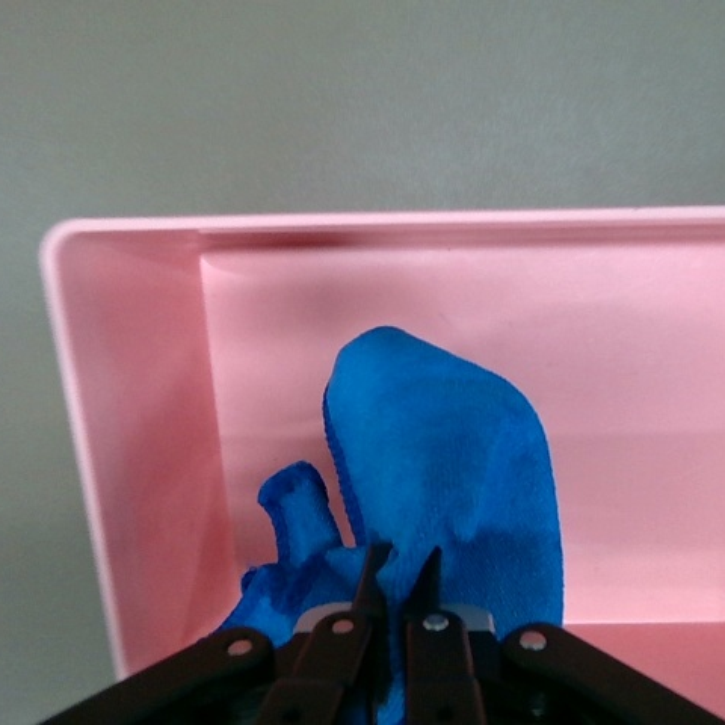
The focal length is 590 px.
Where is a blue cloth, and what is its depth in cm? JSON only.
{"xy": [440, 452], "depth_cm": 14.9}
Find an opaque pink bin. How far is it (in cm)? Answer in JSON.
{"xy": [715, 363], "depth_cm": 29.8}
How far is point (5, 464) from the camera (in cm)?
31.7
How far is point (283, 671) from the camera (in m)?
0.11
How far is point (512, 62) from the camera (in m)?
0.27
